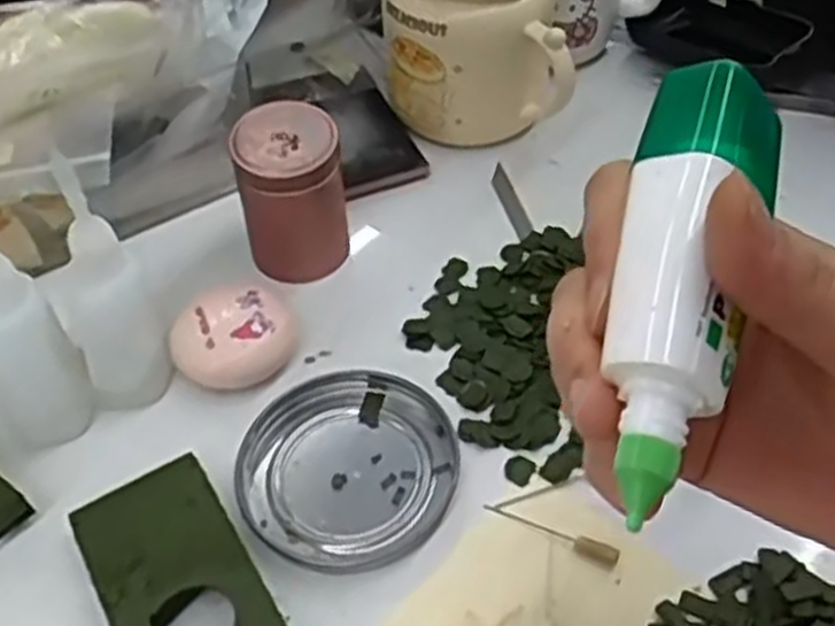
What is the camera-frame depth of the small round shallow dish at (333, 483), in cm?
34.5
